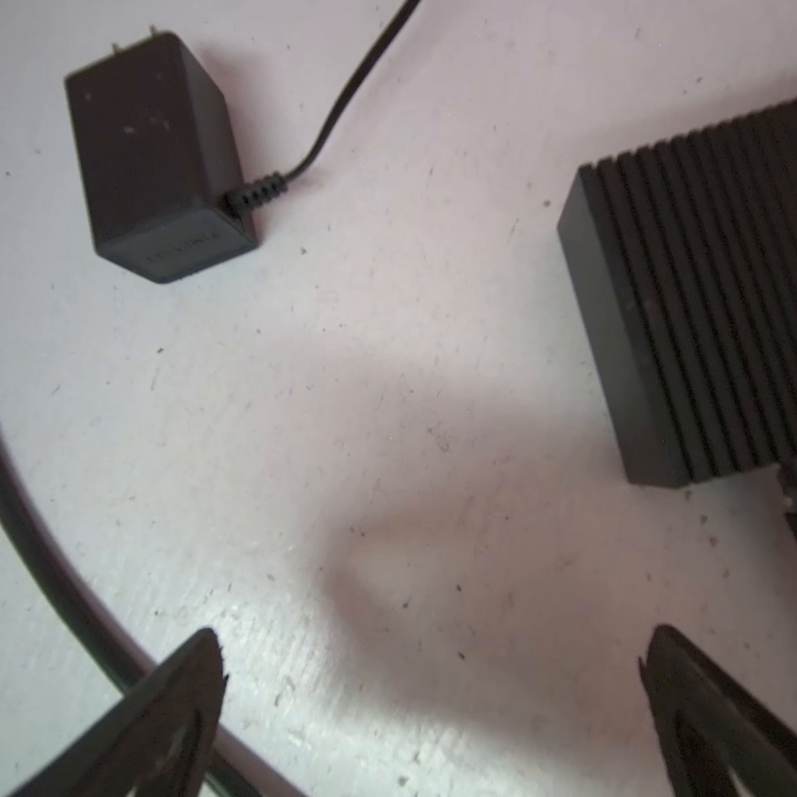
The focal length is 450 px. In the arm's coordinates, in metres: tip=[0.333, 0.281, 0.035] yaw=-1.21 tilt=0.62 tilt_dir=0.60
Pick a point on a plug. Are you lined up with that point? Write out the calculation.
Plug: pixel (158, 159)
Spot straight below the gripper: (439, 614)
Offset right in the picture ≈ -0.069 m
Offset up in the picture ≈ 0.109 m
Picture right, in the arm's axes = (cos(yaw), sin(yaw)) = (cos(-1.21), sin(-1.21)) = (0.353, -0.936)
Picture up, in the arm's axes = (-sin(yaw), cos(yaw)) = (0.936, 0.353)
Move = offset right × picture right + offset up × picture up = -0.069 × (0.353, -0.936) + 0.109 × (0.936, 0.353) = (0.078, 0.103) m
Goal = tip + move = (0.333, 0.281) + (0.078, 0.103) = (0.411, 0.384) m
Distance to move = √(0.078² + 0.103²) = 0.129 m
Lined up (within 0.02 m)? 0.129 ≥ 0.02, so no
